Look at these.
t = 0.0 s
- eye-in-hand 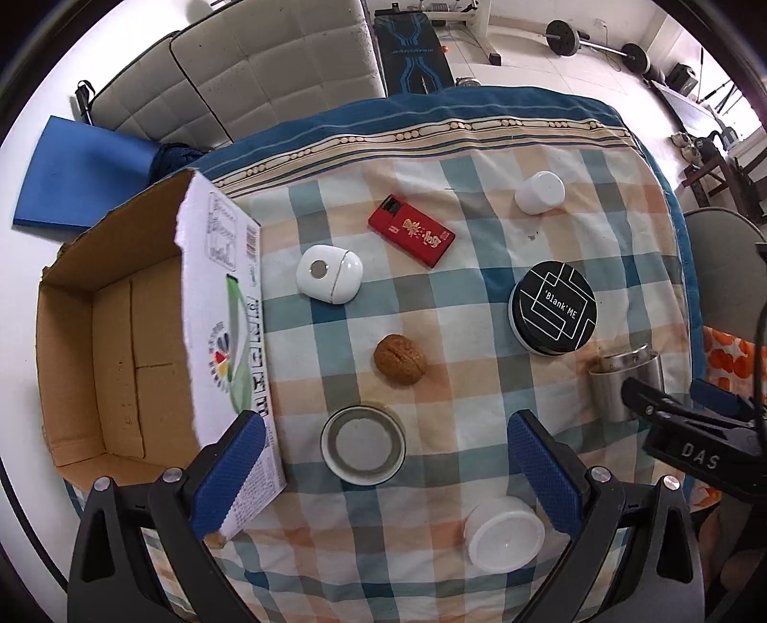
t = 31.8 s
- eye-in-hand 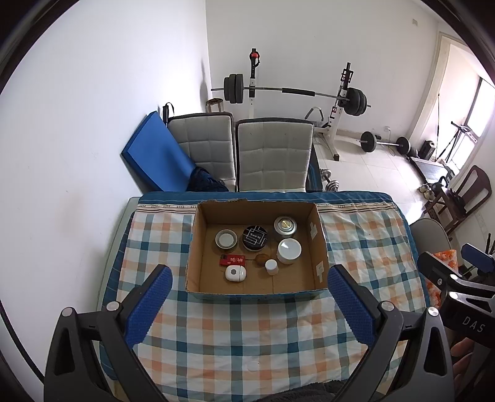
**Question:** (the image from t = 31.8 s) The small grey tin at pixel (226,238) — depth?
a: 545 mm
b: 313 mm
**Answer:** a: 545 mm

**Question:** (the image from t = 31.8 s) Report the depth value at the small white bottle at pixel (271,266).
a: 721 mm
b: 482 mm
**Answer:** b: 482 mm

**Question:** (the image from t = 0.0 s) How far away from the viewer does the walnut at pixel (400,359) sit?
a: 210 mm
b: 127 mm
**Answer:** a: 210 mm

